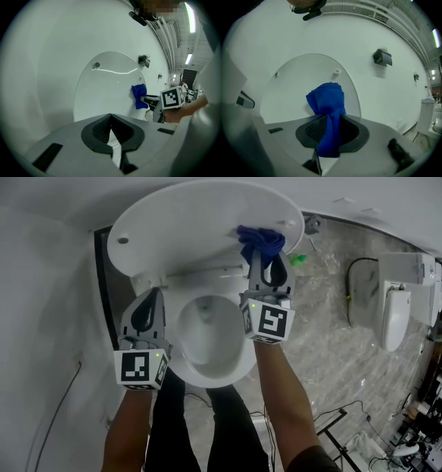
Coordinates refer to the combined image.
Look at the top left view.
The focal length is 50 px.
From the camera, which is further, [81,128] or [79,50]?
[79,50]

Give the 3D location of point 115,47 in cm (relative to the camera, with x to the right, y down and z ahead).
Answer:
(5.0, -40.8, 44.0)

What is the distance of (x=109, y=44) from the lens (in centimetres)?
40.7

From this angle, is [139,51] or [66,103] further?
[139,51]

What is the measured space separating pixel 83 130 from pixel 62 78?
1.398 feet

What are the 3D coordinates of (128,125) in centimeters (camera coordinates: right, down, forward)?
(2.4, 5.1, 6.0)

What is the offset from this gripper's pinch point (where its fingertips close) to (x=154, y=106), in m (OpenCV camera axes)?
(0.167, 0.017, 0.055)

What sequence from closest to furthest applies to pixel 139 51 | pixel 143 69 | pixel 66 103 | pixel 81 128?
1. pixel 81 128
2. pixel 66 103
3. pixel 139 51
4. pixel 143 69

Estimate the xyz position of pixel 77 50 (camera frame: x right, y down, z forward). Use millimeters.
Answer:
(-247, -287, 305)

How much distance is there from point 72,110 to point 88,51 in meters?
0.515

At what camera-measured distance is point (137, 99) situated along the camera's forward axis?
258 mm

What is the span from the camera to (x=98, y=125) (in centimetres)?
6.5

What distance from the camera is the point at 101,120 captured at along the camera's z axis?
0.253 feet

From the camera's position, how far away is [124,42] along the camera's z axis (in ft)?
1.561

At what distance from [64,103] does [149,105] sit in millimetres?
567

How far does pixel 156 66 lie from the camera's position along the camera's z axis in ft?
3.419

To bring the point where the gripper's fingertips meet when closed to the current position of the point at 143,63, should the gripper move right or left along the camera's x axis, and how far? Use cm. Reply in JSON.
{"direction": "right", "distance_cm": 44.5}

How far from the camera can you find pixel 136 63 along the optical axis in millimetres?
626

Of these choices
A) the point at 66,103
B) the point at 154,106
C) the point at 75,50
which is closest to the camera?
the point at 154,106

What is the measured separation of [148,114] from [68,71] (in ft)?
5.849

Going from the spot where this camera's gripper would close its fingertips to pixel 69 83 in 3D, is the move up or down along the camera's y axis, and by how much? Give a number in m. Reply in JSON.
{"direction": "up", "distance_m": 0.092}

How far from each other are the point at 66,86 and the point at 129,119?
0.447 meters

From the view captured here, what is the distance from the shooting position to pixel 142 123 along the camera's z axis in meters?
0.060

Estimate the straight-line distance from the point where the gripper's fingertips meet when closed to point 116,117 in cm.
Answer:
2.0

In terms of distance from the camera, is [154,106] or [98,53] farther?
[98,53]

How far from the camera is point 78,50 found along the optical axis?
1.013ft

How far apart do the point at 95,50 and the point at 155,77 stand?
1427 mm
